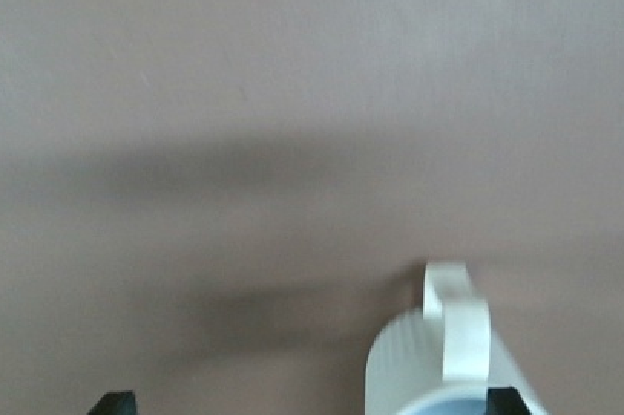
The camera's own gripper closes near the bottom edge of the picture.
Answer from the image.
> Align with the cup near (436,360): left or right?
right
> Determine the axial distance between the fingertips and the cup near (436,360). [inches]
3.1
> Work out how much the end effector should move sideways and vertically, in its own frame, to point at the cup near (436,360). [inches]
1.8 to the right / 0.9 down
